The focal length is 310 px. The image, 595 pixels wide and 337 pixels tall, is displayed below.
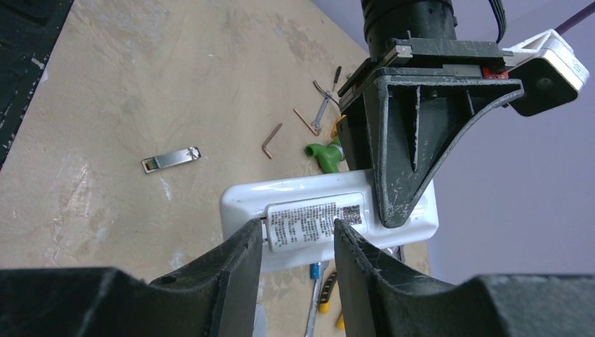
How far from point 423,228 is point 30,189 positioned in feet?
0.929

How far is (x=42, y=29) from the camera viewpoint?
267 millimetres

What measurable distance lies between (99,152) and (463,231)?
0.683 m

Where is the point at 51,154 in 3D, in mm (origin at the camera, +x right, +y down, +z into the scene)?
(-204, -15, 244)

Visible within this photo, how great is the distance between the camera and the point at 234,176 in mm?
364

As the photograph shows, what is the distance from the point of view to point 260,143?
41.2 cm

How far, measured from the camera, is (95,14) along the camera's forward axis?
0.302 metres

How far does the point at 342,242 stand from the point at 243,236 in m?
0.037

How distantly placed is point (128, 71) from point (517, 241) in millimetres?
702

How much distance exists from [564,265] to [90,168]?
28.29 inches

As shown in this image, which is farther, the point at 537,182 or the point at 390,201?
the point at 537,182

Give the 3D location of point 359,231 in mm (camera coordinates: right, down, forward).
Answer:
(31, 32, 169)

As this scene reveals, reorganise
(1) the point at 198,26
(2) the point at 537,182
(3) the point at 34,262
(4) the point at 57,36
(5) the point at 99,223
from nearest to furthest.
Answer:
(3) the point at 34,262, (5) the point at 99,223, (4) the point at 57,36, (1) the point at 198,26, (2) the point at 537,182

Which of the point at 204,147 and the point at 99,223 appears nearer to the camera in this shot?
the point at 99,223

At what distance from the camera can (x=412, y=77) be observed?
165 millimetres

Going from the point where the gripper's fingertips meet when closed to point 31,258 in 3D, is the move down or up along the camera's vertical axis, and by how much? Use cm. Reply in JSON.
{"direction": "down", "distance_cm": 3.5}

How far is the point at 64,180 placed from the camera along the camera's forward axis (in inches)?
9.62

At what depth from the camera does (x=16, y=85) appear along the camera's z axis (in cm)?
24.2

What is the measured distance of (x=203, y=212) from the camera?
32.2 centimetres

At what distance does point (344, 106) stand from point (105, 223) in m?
0.220

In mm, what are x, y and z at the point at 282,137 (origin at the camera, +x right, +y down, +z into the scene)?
(-30, -51, 446)

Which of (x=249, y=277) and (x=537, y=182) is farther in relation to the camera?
(x=537, y=182)

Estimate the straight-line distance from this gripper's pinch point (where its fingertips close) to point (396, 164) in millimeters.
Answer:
67

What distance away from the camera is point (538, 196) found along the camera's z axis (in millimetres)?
586

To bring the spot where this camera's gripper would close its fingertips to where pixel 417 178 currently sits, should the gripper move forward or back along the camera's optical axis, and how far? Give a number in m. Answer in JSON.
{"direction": "forward", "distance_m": 0.025}

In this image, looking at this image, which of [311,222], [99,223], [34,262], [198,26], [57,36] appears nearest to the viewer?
[311,222]

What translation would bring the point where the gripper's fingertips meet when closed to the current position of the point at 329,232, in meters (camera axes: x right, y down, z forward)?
(0.016, 0.006, 0.014)
